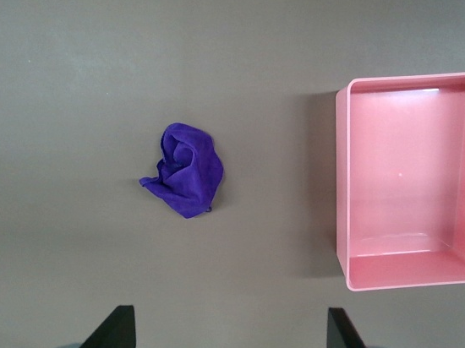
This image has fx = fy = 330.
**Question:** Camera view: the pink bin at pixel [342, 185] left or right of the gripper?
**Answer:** Right.

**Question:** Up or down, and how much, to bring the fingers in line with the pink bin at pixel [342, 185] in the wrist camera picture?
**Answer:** Up by 3.5 cm.

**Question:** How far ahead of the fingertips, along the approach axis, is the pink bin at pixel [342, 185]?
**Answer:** 35.5 cm.

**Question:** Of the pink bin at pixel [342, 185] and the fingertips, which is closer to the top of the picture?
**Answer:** The pink bin at pixel [342, 185].

